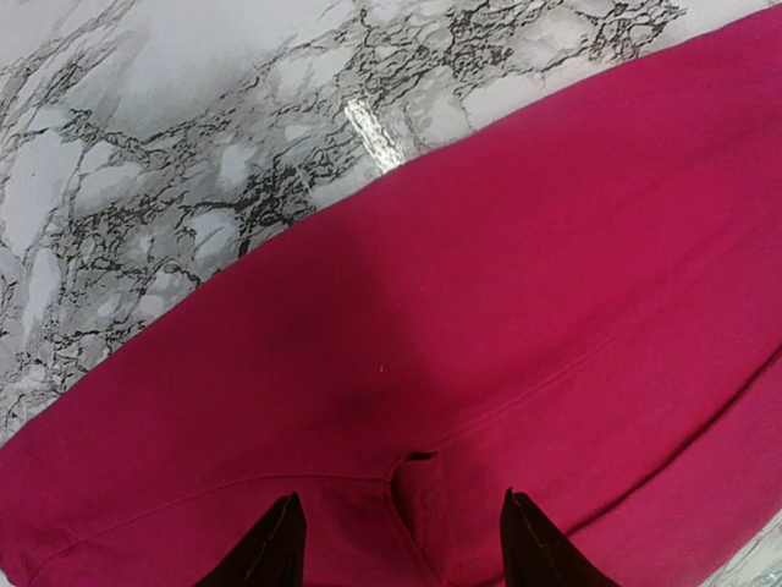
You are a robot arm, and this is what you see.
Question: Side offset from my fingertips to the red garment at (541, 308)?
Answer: 4.6 centimetres to the right or so.

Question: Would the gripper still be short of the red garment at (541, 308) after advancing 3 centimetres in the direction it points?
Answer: yes

